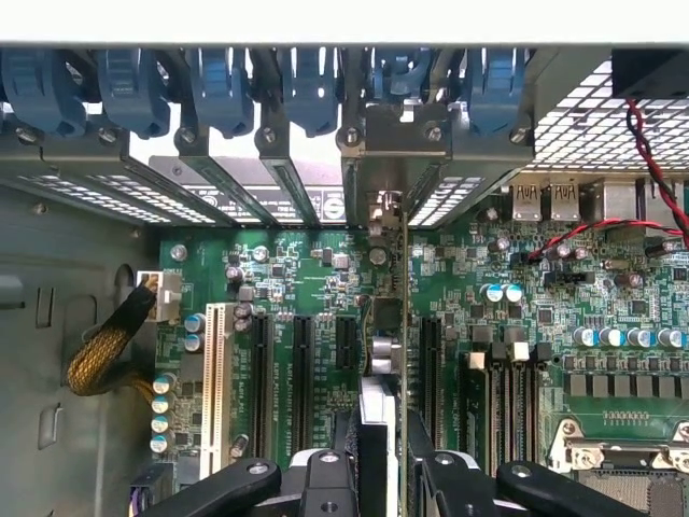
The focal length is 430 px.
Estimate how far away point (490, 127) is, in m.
0.10
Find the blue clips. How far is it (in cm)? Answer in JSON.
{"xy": [307, 81], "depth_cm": 9.1}
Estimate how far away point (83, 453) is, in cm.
16.8
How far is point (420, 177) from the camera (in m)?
0.12
